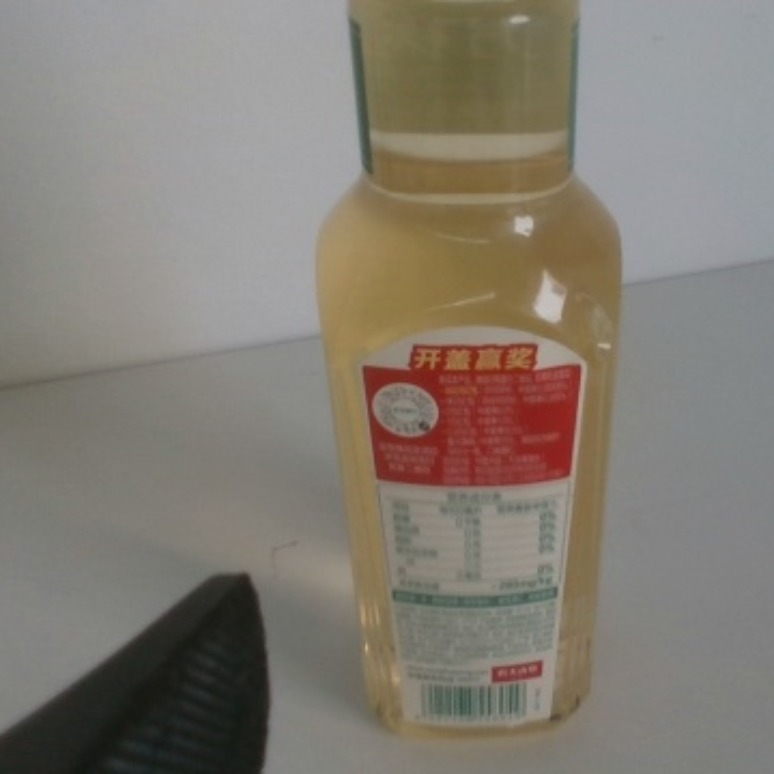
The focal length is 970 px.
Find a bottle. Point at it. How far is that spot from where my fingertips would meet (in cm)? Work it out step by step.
Where the fingertips would meet: pixel (562, 641), depth ≈ 11.9 cm
Bottle: pixel (467, 246), depth ≈ 18.9 cm
Ahead = object depth − fingertip depth = 18.9 − 11.9 = 7.0 cm
Right of the fingertips ≈ -1.6 cm
Down from the fingertips ≈ -5.9 cm
Total distance = √(ahead² + right² + down²) = √(7.0² + (-1.6)² + (-5.9)²) = 9.3 cm
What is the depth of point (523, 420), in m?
0.202
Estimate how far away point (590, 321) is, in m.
0.203
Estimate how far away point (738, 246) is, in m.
0.478
